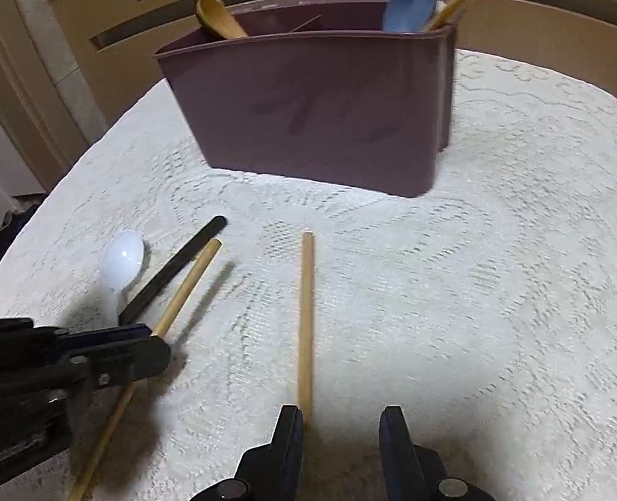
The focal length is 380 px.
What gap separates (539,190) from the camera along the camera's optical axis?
207 mm

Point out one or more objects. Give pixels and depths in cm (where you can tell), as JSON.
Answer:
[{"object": "lace-covered table", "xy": [556, 284]}, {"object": "white spoon", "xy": [122, 259], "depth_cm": 23.8}, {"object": "black handle", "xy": [177, 268], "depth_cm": 21.8}, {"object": "maroon caddy", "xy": [317, 107], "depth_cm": 20.1}, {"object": "chopstick", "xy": [305, 345], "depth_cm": 16.9}]

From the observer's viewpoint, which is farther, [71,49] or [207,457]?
[71,49]

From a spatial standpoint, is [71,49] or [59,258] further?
[71,49]

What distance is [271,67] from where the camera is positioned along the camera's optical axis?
0.190 meters

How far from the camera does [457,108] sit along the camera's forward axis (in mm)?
283

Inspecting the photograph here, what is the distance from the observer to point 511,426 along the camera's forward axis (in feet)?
0.405

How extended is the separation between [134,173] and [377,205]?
0.228 m

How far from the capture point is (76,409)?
0.099 m

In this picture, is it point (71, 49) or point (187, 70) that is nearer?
point (187, 70)

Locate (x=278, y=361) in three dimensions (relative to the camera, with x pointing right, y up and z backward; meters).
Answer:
(-0.014, -0.050, -0.166)

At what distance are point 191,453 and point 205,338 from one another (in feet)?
0.193

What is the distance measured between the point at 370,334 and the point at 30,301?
0.265m

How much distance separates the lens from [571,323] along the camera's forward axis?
5.77 inches

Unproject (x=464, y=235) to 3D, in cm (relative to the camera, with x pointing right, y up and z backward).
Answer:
(8.5, 1.0, -19.5)

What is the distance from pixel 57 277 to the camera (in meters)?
0.251

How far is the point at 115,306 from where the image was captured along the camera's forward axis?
0.214m

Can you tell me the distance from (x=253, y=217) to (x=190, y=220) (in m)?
0.049
